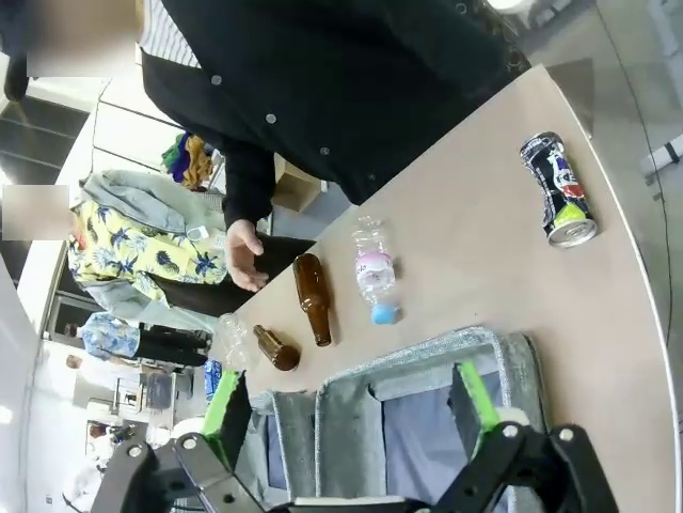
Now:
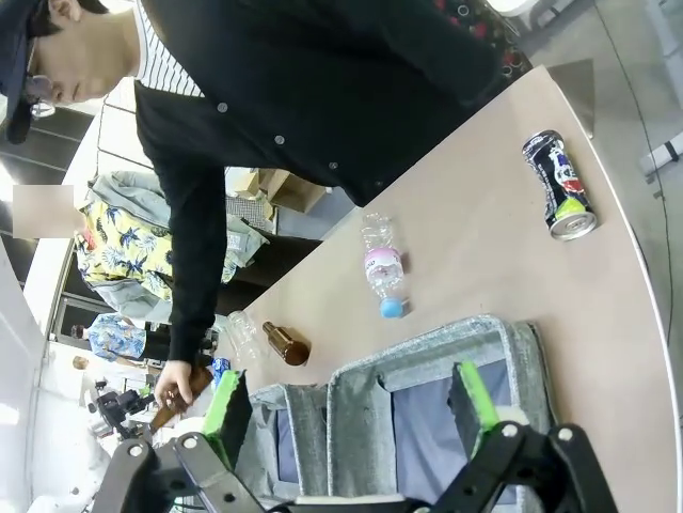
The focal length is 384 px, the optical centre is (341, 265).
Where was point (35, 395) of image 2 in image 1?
[29, 395]
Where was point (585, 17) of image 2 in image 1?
[584, 17]
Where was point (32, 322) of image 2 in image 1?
[26, 320]
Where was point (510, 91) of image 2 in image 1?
[508, 91]
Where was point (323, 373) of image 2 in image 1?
[312, 381]
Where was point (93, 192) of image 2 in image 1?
[84, 192]
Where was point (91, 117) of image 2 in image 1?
[86, 113]
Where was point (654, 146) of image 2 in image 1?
[654, 148]
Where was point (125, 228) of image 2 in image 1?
[116, 227]
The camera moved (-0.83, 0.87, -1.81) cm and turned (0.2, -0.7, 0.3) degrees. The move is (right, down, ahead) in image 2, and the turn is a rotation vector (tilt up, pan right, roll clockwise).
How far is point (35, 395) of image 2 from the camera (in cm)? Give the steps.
In image 1: (29, 395)
Lens distortion: too large to triangulate
Depth ≈ 420.2 cm
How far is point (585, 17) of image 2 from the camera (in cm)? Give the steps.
In image 1: (584, 17)
Lens distortion: too large to triangulate
Depth ≈ 122.3 cm
